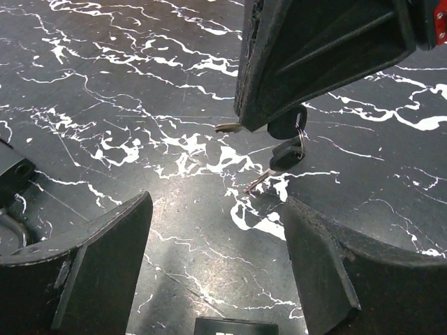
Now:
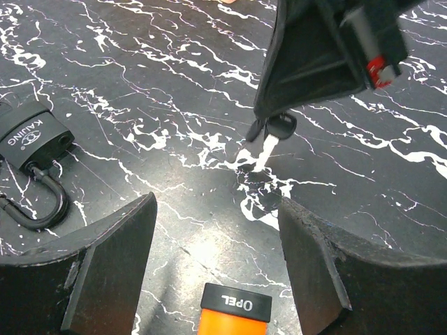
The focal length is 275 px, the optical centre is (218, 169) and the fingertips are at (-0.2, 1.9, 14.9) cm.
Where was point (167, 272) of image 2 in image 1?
[154, 307]
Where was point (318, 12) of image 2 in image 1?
out of view
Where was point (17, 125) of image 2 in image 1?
out of view
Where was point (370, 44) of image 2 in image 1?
out of view
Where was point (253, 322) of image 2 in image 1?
out of view
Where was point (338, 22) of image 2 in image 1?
out of view
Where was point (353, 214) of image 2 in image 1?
[363, 204]
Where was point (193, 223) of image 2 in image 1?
[178, 243]
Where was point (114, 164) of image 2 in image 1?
[83, 188]
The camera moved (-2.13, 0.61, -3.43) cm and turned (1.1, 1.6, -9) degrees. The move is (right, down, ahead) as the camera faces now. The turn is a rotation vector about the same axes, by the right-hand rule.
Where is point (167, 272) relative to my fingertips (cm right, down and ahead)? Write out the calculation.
In image 1: (154, 307)
Lens distortion: small
Corrected for the turn = (154, 307) rotated by (-1.1, -1.6, 9) degrees = (124, 302)
Parallax in x = 124 - 167 = -43 px
Pixels from centre = 124 - 218 = -94 px
Depth = (focal length * move right - pixels from centre * move ahead) / parallax = (275 * (-2.13) - (-94) * (-3.43)) / (-43) = (-585.75 - 322.42) / (-43) = -908.17 / (-43) = 21.1 cm
Right of the camera = (x - centre x) * depth / focal length = (167 - 218) * 21.1 / 275 = -3.9 cm
Down from the camera = (y - centre y) * depth / focal length = (272 - 169) * 21.1 / 275 = 7.9 cm
Offset = (right, down, depth) - fingertips = (-3.9, 7.9, 21.1) - (-0.2, 1.9, 14.9) = (-3.7, 6.0, 6.2) cm
Between the fingers? no
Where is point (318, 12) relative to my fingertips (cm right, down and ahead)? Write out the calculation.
In image 1: out of view, so can't triangulate
Depth ≈ 14.2 cm
Right of the camera ≈ 5.3 cm
Down from the camera ≈ -8.2 cm
Offset = (right, down, depth) - fingertips = (5.3, -8.2, 14.2) - (-0.2, 1.9, 14.9) = (5.5, -10.1, -0.7) cm
Between the fingers? no
